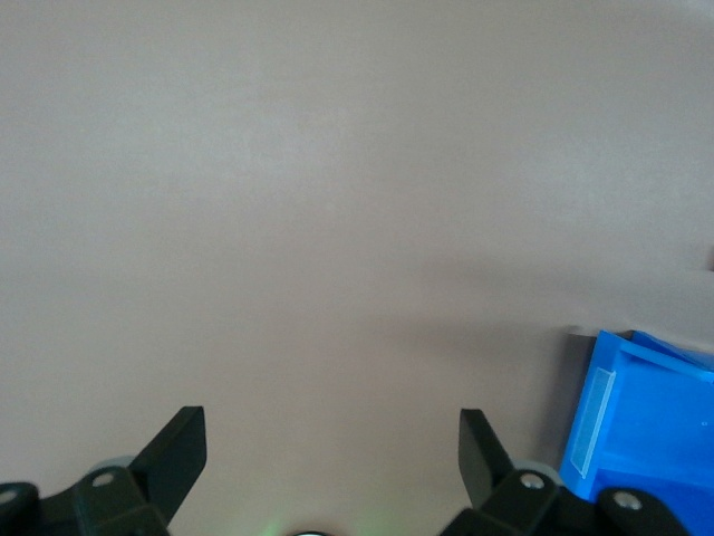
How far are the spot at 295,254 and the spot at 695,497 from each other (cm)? 65.2cm.
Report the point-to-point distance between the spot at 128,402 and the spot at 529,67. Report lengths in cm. 73.5cm.
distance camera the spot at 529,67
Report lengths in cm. 54.8cm.
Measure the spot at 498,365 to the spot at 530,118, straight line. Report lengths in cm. 34.2cm.
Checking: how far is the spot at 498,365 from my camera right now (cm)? 62.4cm.
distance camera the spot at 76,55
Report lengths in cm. 56.1cm.
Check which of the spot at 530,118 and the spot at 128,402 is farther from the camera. The spot at 128,402.
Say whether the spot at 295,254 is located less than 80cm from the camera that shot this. Yes.
